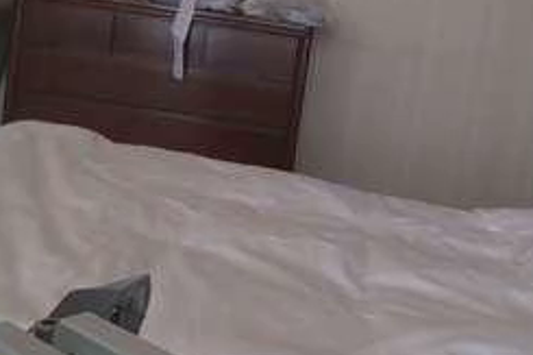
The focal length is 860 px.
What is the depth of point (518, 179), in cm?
378.9
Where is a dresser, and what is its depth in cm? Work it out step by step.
Location: (92, 57)
Edge pixels: (11, 53), (301, 98)
Size in pixels = sqrt((301 - 11)^2 + (98 - 53)^2) = 293 px
Physical size: about 114.6 cm
Distance = focal length * physical size / size in pixels = 860 * 114.6 / 293 = 336.4 cm
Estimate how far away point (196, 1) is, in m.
3.28
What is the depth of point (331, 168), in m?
3.81
